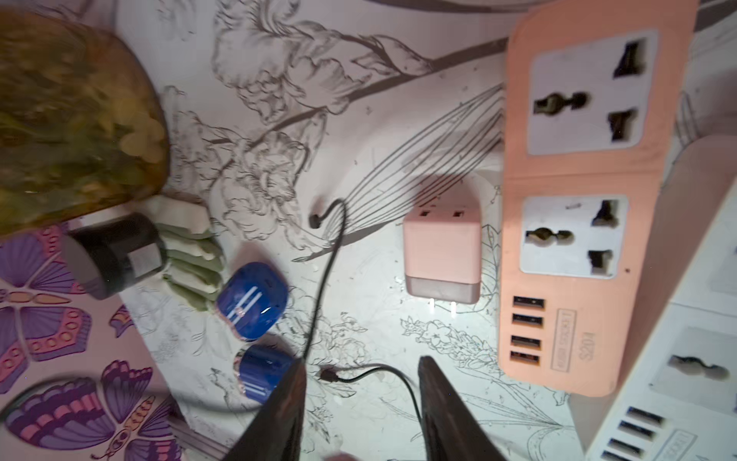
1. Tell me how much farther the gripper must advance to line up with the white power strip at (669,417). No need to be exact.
Something like 7 mm.
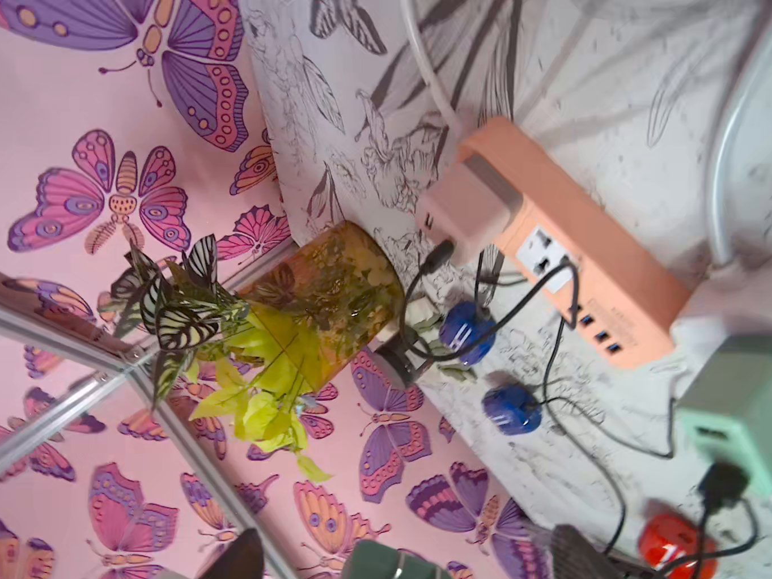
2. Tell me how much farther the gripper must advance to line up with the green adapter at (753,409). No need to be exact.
Something like 52 mm.
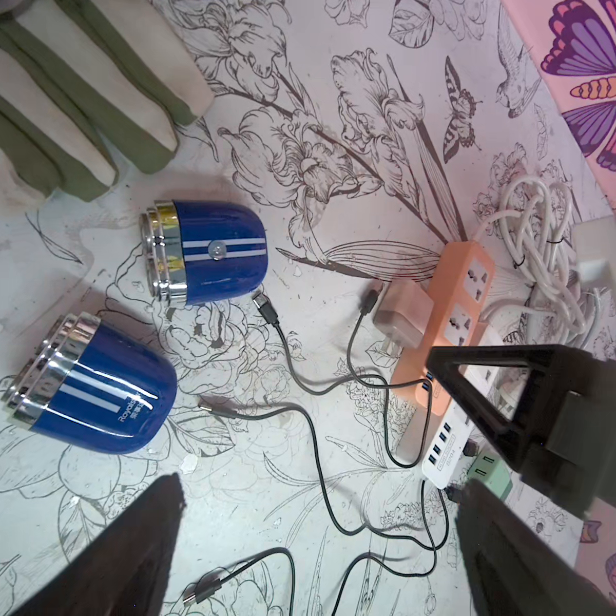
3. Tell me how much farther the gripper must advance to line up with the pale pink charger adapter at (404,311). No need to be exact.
Something like 197 mm.
